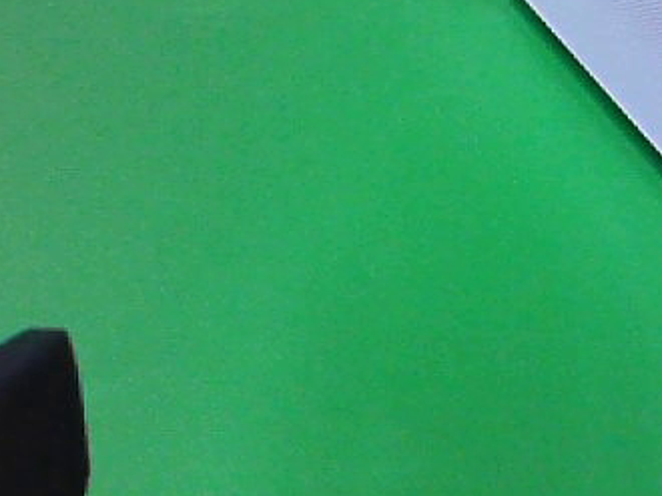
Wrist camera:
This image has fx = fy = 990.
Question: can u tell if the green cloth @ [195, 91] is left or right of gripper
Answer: My answer: left.

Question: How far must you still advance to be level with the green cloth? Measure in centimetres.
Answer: 36.3 cm.

